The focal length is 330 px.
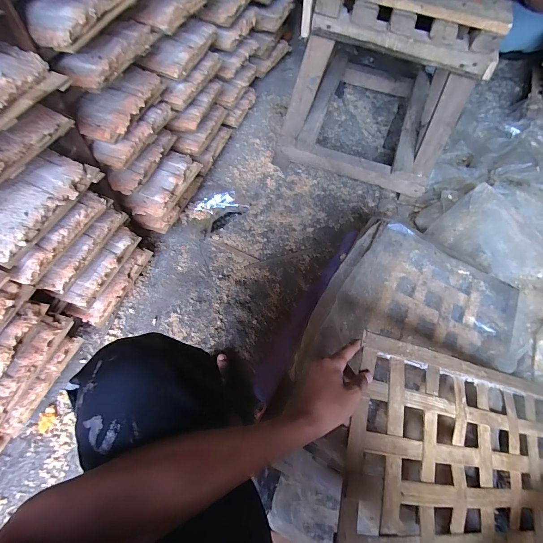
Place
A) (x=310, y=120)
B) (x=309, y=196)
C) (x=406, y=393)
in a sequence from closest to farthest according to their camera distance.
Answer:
1. (x=406, y=393)
2. (x=310, y=120)
3. (x=309, y=196)

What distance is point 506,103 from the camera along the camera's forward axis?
135.9cm

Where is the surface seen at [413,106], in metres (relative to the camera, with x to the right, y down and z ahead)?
(0.476, -0.555, 1.094)

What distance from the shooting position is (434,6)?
0.642 meters

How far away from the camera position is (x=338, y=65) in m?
1.131

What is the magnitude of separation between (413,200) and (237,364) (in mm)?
796

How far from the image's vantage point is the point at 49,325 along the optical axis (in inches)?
27.31

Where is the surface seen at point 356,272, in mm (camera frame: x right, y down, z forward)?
(177, 1, 678)

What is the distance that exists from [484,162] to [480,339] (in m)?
0.721

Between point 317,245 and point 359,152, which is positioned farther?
point 359,152

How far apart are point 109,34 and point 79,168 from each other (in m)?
0.254

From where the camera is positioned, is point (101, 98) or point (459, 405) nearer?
point (459, 405)

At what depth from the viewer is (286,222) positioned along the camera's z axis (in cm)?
107.1

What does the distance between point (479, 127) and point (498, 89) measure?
14.05 inches

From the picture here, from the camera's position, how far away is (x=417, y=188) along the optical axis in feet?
3.280

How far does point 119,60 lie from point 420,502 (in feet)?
2.784

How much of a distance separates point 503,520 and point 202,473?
20.66 inches

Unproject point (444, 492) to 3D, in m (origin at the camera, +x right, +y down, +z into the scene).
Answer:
(0.242, 0.310, 0.457)

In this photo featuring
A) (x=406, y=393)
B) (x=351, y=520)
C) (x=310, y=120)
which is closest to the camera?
(x=351, y=520)

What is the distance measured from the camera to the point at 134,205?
33.47 inches

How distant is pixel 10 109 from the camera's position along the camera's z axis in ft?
1.385

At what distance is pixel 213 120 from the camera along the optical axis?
1.005 m

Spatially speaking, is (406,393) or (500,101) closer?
(406,393)
